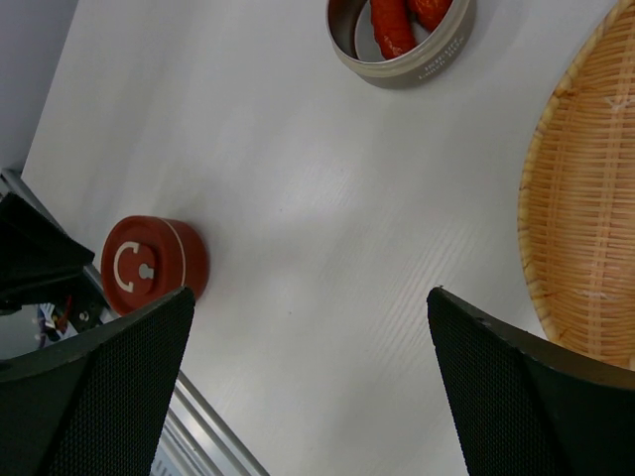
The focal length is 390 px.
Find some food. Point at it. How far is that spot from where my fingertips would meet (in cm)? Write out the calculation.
Where the fingertips would meet: pixel (307, 294), depth ≈ 14.9 cm
Food: pixel (389, 15), depth ≈ 31.8 cm
Forward = object depth − fingertip depth = 31.8 − 14.9 = 16.9 cm
Right of the fingertips ≈ 6.3 cm
Down from the fingertips ≈ -20.7 cm
Total distance = √(forward² + right² + down²) = √(16.9² + 6.3² + (-20.7)²) = 27.5 cm
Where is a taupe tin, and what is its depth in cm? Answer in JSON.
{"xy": [355, 47], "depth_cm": 35.9}
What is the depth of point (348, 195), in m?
0.366
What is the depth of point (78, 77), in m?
0.608
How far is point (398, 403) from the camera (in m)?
0.337
